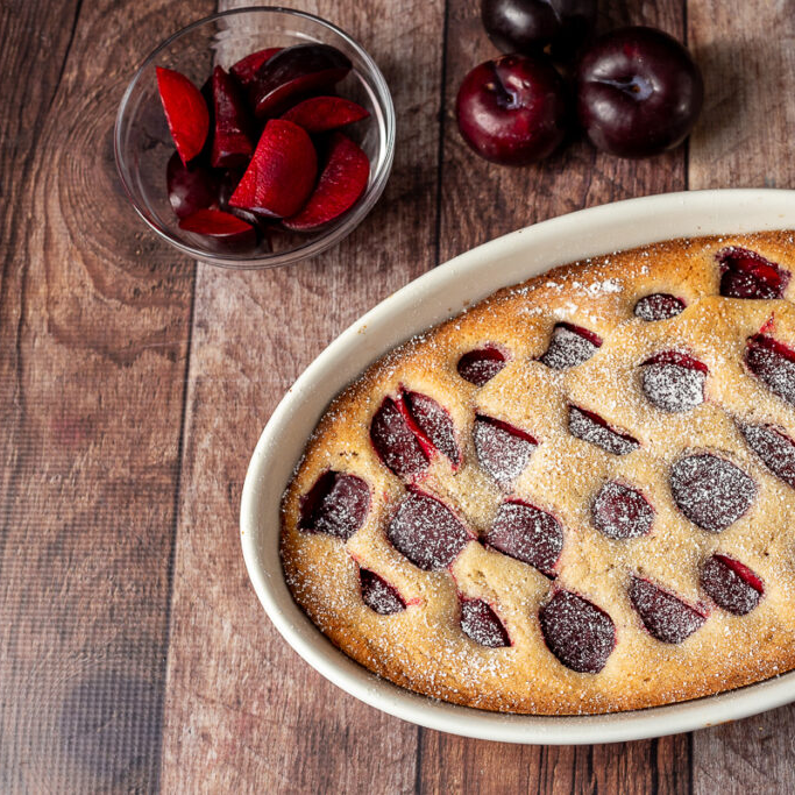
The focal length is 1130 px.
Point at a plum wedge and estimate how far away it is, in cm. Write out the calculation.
Pixel: (229, 122)
Opposite edges: (221, 66), (233, 167)
Apparent size = √((233 − 221)² + (167 − 66)²) = 102 px
Real size ≈ 4.0 cm
Depth = focal length × real size ÷ apparent size = 1130 × 4.0 ÷ 102 = 44.3 cm
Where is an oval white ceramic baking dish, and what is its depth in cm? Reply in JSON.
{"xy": [615, 238], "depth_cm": 43.8}
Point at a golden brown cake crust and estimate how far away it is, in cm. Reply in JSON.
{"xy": [662, 440], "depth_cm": 41.8}
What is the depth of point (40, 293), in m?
0.479
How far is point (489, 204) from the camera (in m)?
0.475
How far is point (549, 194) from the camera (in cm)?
47.5
